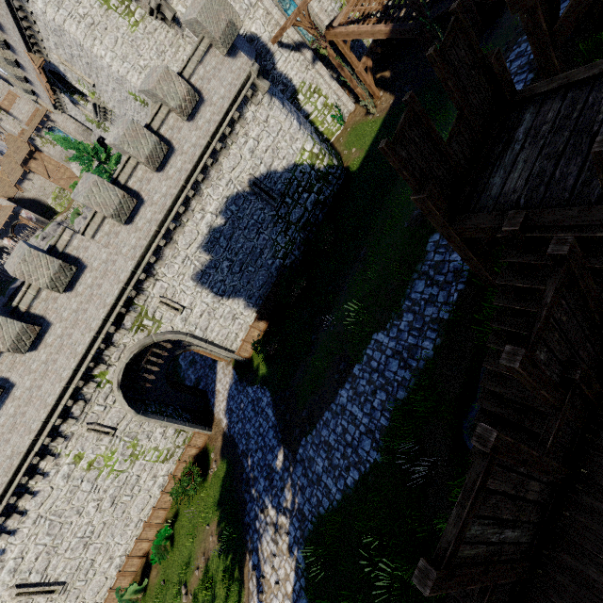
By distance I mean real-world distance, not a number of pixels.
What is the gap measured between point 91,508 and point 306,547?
13686mm

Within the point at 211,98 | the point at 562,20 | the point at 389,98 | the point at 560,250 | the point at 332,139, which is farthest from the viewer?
the point at 332,139

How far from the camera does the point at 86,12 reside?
717 inches

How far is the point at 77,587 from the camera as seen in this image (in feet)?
54.9

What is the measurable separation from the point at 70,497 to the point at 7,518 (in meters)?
2.39

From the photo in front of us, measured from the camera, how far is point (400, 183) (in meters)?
15.5

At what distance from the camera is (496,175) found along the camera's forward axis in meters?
5.80

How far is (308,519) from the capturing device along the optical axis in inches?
442

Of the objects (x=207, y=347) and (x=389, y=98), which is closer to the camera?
(x=207, y=347)

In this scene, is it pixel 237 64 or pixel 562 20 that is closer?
pixel 562 20

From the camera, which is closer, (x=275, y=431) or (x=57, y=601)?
(x=275, y=431)

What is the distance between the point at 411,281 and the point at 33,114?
184ft

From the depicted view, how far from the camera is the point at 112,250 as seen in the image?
47.1 feet

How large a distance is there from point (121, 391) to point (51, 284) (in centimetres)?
632

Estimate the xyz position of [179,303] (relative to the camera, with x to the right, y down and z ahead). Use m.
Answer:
(-6.80, 0.13, 16.81)

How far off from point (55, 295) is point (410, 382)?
1528cm

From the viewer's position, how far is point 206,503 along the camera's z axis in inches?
638

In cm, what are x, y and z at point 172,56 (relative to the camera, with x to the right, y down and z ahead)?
(-890, -1698, 2086)

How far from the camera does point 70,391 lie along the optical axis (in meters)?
14.5

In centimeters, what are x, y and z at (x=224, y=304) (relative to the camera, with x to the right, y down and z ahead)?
(-464, 20, 1823)

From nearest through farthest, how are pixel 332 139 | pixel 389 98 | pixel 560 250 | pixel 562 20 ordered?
pixel 560 250 → pixel 562 20 → pixel 389 98 → pixel 332 139

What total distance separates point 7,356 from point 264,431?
1186cm

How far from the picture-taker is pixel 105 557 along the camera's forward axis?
56.5 feet
